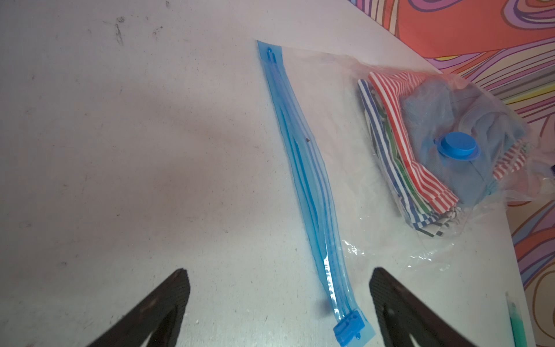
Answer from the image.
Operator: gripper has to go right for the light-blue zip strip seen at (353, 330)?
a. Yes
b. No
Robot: a. Yes
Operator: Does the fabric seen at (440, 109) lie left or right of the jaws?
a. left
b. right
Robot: b. right
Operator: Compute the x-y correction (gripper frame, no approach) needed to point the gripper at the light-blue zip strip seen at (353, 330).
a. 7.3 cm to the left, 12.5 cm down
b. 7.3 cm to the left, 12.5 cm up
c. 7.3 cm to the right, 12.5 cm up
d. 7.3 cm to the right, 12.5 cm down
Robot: d. 7.3 cm to the right, 12.5 cm down
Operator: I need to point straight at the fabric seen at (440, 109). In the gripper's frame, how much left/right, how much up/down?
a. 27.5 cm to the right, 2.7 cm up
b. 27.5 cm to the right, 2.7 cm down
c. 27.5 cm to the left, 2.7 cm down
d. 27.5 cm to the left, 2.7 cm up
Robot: a. 27.5 cm to the right, 2.7 cm up
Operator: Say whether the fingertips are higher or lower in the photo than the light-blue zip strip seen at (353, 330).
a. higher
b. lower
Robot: a. higher
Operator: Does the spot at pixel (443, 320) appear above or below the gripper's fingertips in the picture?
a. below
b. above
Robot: a. below
